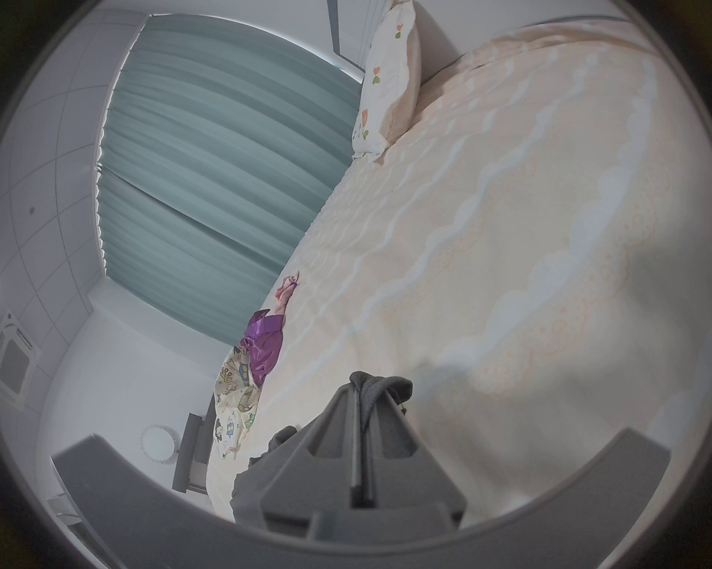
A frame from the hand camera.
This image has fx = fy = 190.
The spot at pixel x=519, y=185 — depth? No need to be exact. 9 cm
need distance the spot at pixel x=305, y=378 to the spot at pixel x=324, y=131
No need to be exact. 145 cm
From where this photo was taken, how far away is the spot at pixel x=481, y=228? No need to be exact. 10 cm
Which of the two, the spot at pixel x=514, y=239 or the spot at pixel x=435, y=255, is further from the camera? the spot at pixel x=435, y=255
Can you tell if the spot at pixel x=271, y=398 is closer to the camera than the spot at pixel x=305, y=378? no
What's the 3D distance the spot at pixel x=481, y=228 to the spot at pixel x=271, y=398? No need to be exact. 37 cm
